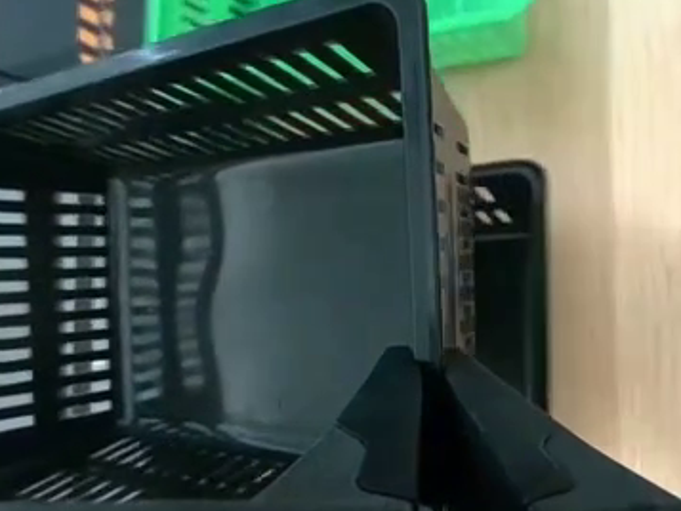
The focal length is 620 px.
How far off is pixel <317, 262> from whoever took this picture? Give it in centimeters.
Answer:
17.7
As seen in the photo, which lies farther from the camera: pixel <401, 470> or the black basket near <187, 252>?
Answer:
black basket near <187, 252>
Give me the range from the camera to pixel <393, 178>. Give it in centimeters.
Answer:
16.5
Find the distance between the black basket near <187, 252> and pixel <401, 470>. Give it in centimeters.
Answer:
15.1
